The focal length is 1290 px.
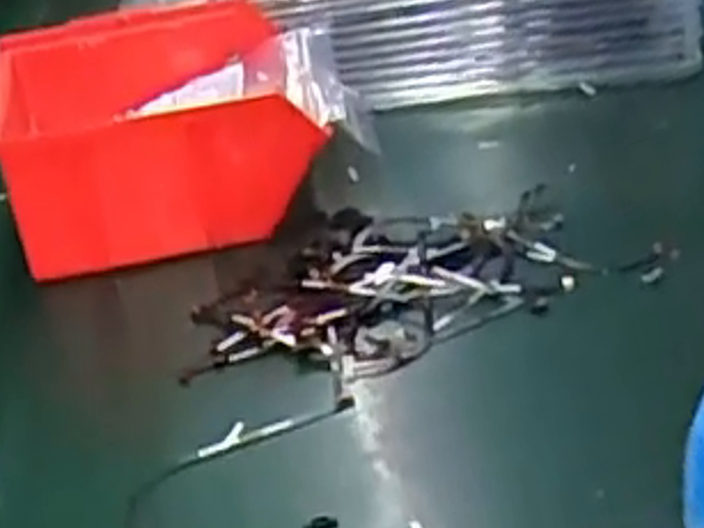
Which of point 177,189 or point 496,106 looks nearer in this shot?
point 177,189

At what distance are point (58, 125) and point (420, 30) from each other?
16.7cm

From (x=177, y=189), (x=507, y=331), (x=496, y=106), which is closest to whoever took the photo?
(x=507, y=331)

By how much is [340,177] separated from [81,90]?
0.122 metres

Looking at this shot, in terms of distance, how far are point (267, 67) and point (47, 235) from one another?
0.394 feet

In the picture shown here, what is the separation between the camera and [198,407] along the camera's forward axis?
43.1cm

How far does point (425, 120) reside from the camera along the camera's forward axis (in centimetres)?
58.1

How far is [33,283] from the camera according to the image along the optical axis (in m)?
0.511

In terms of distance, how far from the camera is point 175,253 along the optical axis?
1.692 ft

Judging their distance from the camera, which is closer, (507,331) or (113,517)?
(113,517)

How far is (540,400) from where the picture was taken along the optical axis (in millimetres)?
413

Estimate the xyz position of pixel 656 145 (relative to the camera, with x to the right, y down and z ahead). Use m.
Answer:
(0.130, -0.051, 0.558)

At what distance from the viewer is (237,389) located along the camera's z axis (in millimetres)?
435

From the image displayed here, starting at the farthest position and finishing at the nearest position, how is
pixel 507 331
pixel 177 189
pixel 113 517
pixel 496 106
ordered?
pixel 496 106 → pixel 177 189 → pixel 507 331 → pixel 113 517

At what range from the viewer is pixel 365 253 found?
49.1cm

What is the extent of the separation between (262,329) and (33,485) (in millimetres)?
100

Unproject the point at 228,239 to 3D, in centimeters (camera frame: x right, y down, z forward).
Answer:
(-5.0, -1.0, 51.8)

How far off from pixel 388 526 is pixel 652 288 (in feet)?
0.462

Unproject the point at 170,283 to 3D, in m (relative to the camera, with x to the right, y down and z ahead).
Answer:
(-0.072, 0.008, 0.507)

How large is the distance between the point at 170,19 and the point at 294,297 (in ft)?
0.543

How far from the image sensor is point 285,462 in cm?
40.0

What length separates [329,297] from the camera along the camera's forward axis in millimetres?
472
